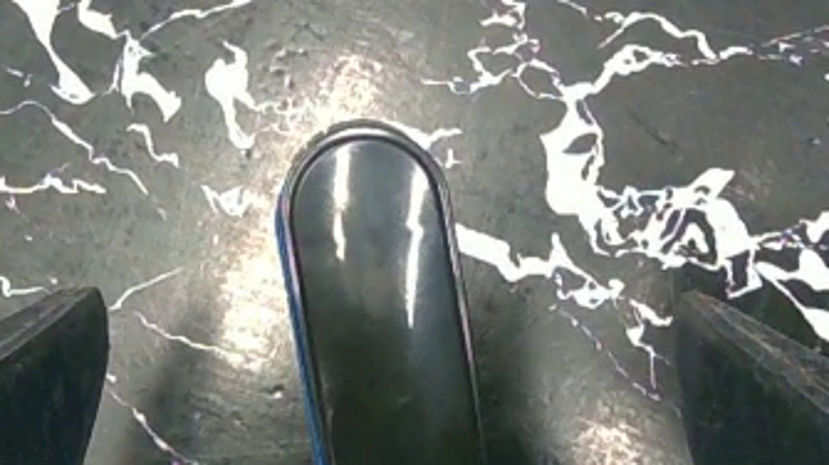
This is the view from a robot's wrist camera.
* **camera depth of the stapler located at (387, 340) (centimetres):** 15
